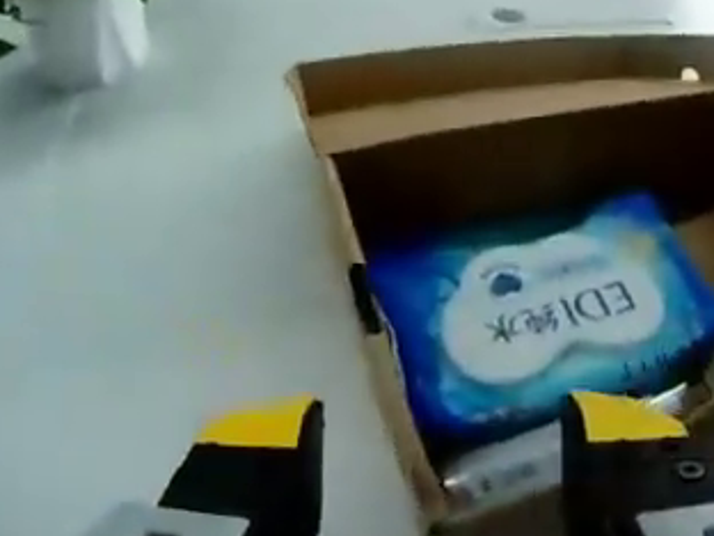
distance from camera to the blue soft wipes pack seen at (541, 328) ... 206 millimeters
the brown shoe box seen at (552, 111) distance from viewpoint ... 212 millimeters
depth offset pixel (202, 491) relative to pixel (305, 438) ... -22 millimeters
